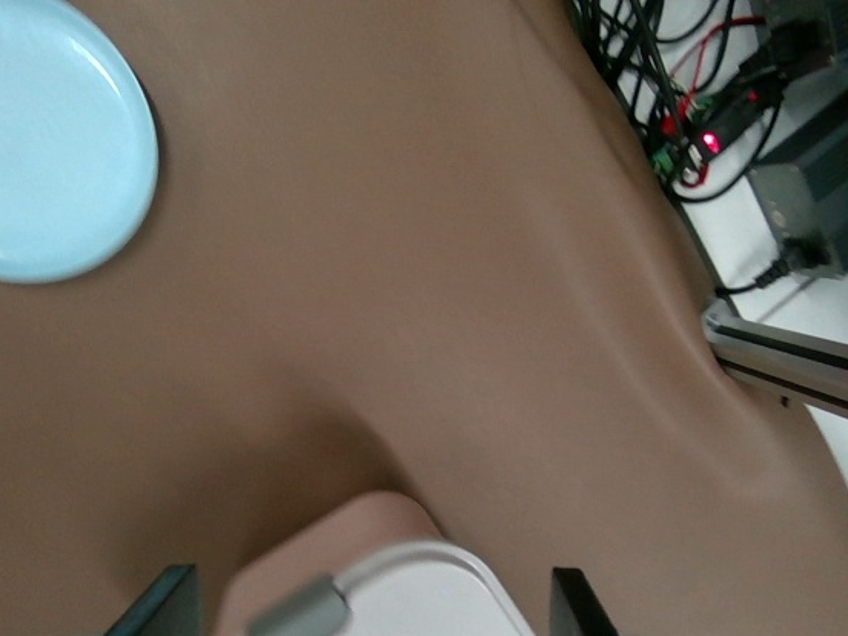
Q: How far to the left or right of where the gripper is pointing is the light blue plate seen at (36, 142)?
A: left by 24.6 cm
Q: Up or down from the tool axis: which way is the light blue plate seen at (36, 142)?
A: up
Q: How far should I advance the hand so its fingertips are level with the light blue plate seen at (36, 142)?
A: around 25.5 cm
